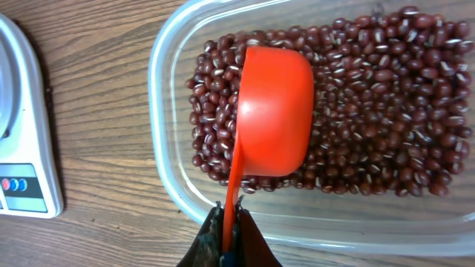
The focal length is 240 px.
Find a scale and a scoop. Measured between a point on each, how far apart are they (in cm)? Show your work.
Scale: pixel (30, 192), depth ≈ 24.9 cm
Scoop: pixel (276, 91), depth ≈ 9.3 cm
Difference in the image plane ≈ 24.2 cm
Depth difference = 24.9 − 9.3 = 15.6 cm
Total distance = √(difference in the image plane² + depth difference²) = √(24.2² + 15.6²) = 28.8 cm
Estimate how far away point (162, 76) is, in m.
0.122
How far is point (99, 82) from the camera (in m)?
0.228
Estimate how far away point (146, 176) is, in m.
0.220
